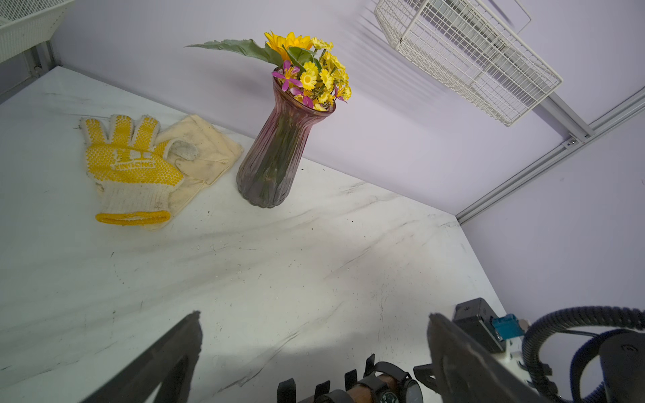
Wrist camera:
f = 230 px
Report the distance the yellow work glove lies ahead of the fingertips along the gripper's heading. In centimeters, please. Answer in JSON.
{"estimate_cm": 25.1}
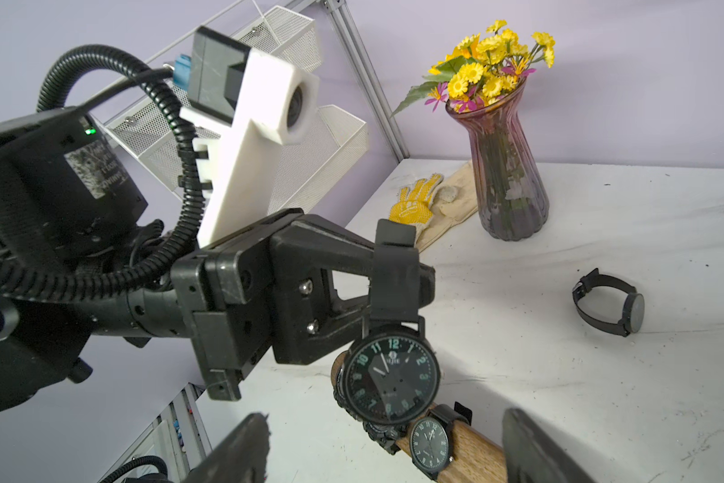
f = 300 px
Report the distance the watch seen at (595,279) lies ahead of the fingertips along the gripper's heading. In centimeters, please. Answer in JSON.
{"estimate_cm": 25.6}
